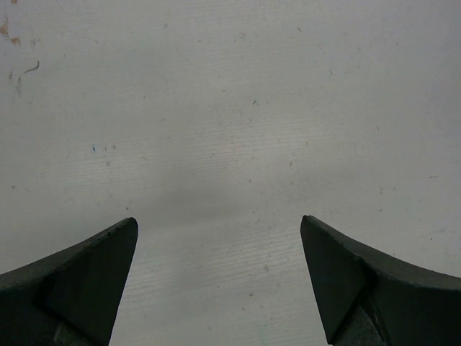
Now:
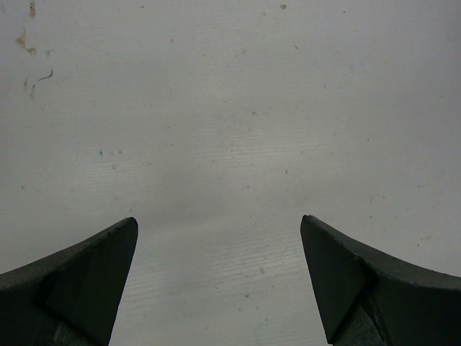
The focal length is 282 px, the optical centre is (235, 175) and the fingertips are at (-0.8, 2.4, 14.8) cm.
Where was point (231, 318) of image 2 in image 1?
[235, 317]
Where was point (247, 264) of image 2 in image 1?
[250, 262]
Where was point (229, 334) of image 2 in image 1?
[233, 334]
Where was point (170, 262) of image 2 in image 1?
[170, 261]
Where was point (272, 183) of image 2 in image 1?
[275, 176]
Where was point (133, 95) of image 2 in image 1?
[126, 86]
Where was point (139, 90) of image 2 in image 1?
[132, 80]
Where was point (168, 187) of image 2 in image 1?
[165, 183]
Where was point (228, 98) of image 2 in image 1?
[227, 87]
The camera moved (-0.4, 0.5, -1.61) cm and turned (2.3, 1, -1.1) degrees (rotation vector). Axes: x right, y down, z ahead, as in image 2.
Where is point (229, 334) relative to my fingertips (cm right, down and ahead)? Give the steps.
Match in image 1: (233, 334)
Lens distortion: small
With the camera's turn undone = (233, 334) rotated by (-2.3, -1, 1.1) degrees = (225, 349)
Disparity in y = 349 - 334 = 15 px
Pixels from centre = 349 - 175 = 174 px
Depth = (focal length × move down - pixels from centre × move ahead) / disparity = (282 × 0.5 - 174 × (-1.61)) / 15 = (141 - (-280.14)) / 15 = 421.14 / 15 = 28.1 cm
Right of the camera ≈ -0.6 cm
Down from the camera ≈ 16.1 cm
Offset = (right, down, depth) - fingertips = (-0.6, 16.1, 28.1) - (-0.8, 2.4, 14.8) = (0.2, 13.7, 13.3) cm
Between the fingers? no
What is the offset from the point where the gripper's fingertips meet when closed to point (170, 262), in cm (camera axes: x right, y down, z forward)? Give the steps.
Match in image 1: (170, 261)
Lens distortion: small
With the camera's turn undone = (170, 261) rotated by (-2.3, -1, 1.1) degrees = (162, 273)
Disparity in y = 273 - 262 = 11 px
Pixels from centre = 273 - 175 = 98 px
Depth = (focal length × move down - pixels from centre × move ahead) / disparity = (282 × 0.5 - 98 × (-1.61)) / 11 = (141 - (-157.78)) / 11 = 298.78 / 11 = 27.2 cm
Right of the camera = (x - centre x) × depth / focal length = (170 - 235) × 27.2 / 282 = -6.3 cm
Down from the camera = (y - centre y) × depth / focal length = (262 - 175) × 27.2 / 282 = 8.4 cm
Offset = (right, down, depth) - fingertips = (-6.3, 8.4, 27.2) - (-0.8, 2.4, 14.8) = (-5.5, 6.0, 12.4) cm
Between the fingers? no
